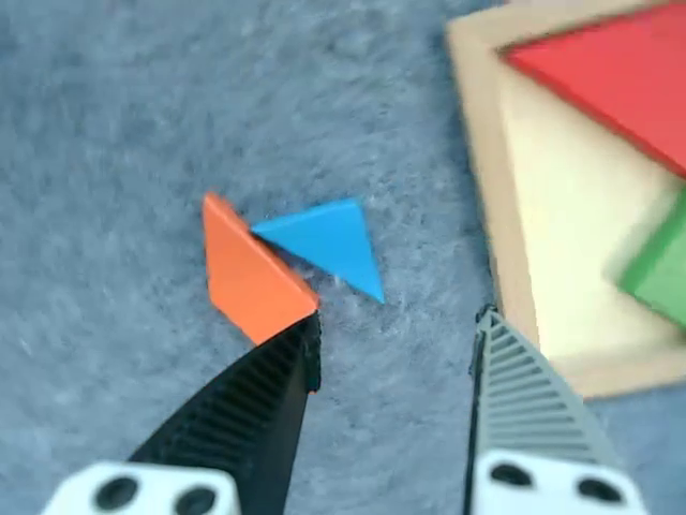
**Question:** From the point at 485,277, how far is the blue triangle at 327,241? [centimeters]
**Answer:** It's about 5.4 cm.

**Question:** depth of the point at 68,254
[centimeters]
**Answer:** I'd say 16.3 cm.

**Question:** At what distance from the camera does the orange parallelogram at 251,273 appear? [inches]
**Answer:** The orange parallelogram at 251,273 sits about 6.1 in away.

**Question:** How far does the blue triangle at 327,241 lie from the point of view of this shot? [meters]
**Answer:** About 0.152 m from the camera.

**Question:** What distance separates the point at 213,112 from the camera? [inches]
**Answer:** Estimated at 5.9 in.

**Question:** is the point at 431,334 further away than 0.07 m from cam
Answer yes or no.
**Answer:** Yes.

